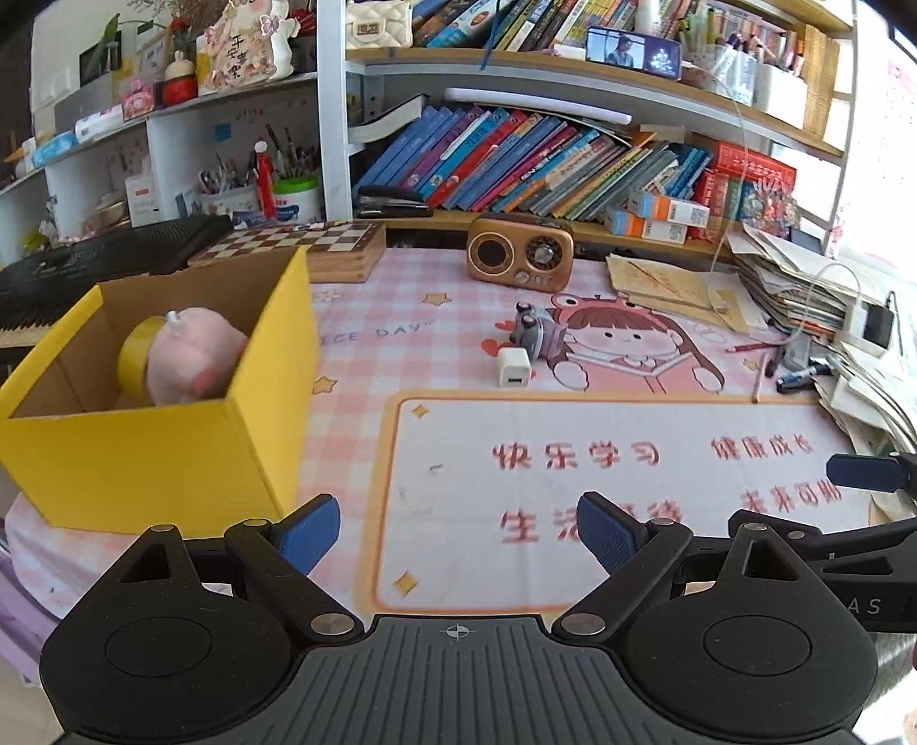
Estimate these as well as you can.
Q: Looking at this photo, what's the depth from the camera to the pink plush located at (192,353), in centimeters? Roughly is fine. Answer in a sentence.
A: The camera sees the pink plush located at (192,353) at a depth of 26 cm.
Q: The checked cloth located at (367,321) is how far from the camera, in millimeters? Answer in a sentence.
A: The checked cloth located at (367,321) appears at a camera distance of 474 mm.
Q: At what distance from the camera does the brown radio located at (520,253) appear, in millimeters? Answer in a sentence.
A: The z-distance from the camera to the brown radio located at (520,253) is 523 mm.
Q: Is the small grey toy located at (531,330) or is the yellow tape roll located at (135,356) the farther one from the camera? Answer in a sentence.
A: Seen from the camera, of the small grey toy located at (531,330) and the yellow tape roll located at (135,356) the further one is the small grey toy.
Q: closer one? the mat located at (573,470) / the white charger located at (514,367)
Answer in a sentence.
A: The nearer to the camera, of the mat located at (573,470) and the white charger located at (514,367), is the mat.
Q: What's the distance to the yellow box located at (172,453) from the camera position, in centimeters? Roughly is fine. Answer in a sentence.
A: From the viewpoint of this photo, the yellow box located at (172,453) is 19 cm away.
